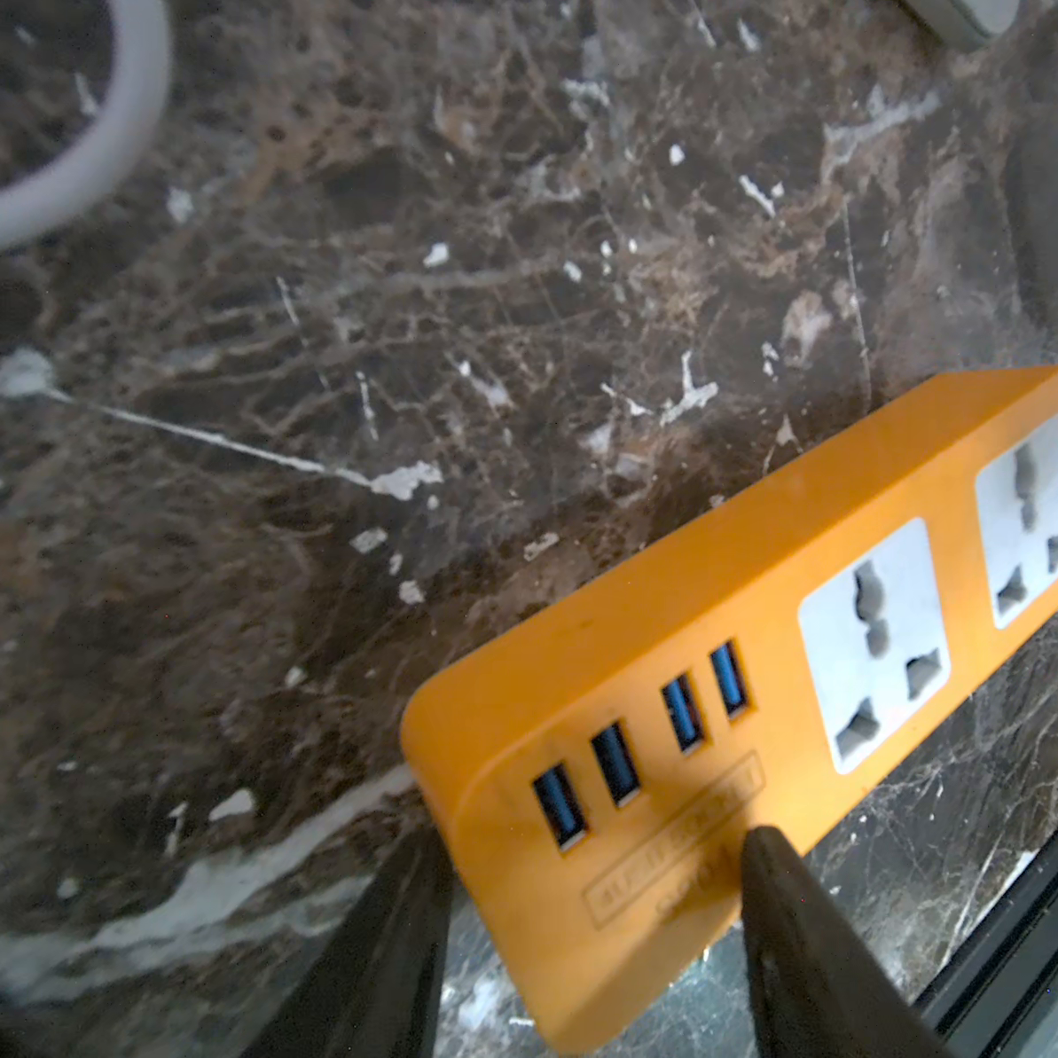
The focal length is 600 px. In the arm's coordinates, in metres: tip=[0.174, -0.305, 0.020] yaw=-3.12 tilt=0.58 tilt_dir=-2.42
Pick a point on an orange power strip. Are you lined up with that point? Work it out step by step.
Orange power strip: at (756, 639)
Where the gripper would land: (587, 863)
Gap right in the picture ≈ 0.026 m
Gap up in the picture ≈ 0.033 m
Picture right, in the arm's axes = (cos(yaw), sin(yaw)) = (cos(-3.12), sin(-3.12)) = (-1.000, -0.022)
Picture up, in the arm's axes = (-sin(yaw), cos(yaw)) = (0.022, -1.000)
Move = gap right × picture right + gap up × picture up = 0.026 × (-1.000, -0.022) + 0.033 × (0.022, -1.000) = (-0.025, -0.034) m
Goal = tip + move = (0.174, -0.305) + (-0.025, -0.034) = (0.149, -0.339) m
Distance to move = √((-0.025)² + (-0.034)²) = 0.042 m
Lined up (within 0.02 m)? 0.042 ≥ 0.02, so no
